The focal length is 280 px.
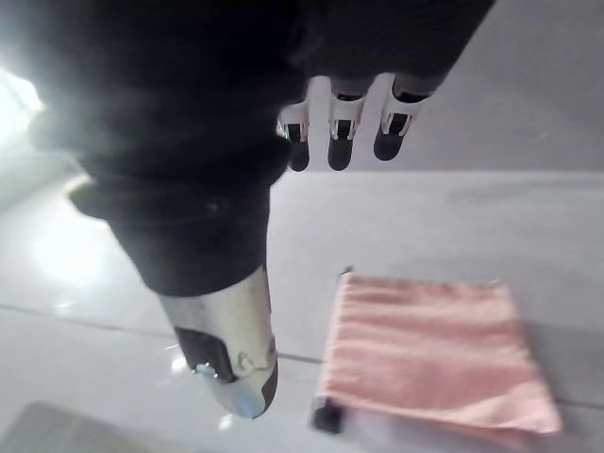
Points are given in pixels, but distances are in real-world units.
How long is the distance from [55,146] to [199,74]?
27 millimetres

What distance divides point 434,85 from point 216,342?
0.336ft

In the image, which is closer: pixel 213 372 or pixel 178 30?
pixel 178 30

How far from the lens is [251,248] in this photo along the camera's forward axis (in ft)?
0.203

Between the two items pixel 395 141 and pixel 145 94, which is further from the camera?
pixel 395 141

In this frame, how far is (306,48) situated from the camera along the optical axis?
51 millimetres

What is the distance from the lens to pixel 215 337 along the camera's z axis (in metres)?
0.066

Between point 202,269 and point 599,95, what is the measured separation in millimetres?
500

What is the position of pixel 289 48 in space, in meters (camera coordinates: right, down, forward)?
(-0.001, -0.032, 0.049)

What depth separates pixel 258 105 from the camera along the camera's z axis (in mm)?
51

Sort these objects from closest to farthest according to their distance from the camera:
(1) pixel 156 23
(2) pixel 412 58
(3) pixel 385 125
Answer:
(1) pixel 156 23 → (2) pixel 412 58 → (3) pixel 385 125

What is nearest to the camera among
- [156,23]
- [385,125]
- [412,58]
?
[156,23]

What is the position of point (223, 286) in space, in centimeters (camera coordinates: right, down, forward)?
(-1.6, 1.1, 6.3)

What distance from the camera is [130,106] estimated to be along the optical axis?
0.138ft

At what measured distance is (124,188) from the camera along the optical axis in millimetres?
49

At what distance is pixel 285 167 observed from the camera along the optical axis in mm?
61

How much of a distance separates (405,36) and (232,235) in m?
0.048

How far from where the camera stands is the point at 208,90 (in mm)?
43

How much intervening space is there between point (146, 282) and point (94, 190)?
22 mm

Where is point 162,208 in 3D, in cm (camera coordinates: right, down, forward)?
(-2.4, -0.5, 5.2)

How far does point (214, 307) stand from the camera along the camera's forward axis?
0.211 feet
